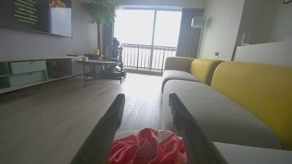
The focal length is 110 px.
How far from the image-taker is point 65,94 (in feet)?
5.262

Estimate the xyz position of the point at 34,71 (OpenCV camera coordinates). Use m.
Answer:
(-1.481, -0.095, 1.445)

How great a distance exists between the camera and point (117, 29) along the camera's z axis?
142.36 inches

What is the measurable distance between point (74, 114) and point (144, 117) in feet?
2.365

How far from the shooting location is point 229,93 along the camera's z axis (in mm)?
1019

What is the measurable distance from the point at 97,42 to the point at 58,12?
4.014 ft

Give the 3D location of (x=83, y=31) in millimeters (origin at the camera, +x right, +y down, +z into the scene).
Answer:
(-1464, -1120, 2632)

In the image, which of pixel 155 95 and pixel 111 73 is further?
pixel 111 73

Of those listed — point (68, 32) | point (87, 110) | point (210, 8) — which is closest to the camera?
point (87, 110)

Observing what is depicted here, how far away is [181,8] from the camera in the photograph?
3.232 metres

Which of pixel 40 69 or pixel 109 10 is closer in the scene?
pixel 40 69

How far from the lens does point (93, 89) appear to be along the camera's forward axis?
1.913 meters

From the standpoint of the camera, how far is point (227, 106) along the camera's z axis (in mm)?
731

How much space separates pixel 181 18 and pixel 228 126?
3392 millimetres

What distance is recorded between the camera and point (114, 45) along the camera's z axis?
8.508 ft

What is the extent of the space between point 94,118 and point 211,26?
2.817m

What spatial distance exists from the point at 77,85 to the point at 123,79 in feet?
3.232

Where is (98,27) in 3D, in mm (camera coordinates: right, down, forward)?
(-1226, -1380, 2941)

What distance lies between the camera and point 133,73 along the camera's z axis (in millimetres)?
3538

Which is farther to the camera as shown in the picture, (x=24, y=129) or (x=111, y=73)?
(x=111, y=73)

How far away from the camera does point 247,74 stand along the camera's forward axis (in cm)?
83.9

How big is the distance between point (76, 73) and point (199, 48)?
9.910ft

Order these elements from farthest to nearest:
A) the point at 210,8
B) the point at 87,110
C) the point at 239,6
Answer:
the point at 210,8, the point at 239,6, the point at 87,110
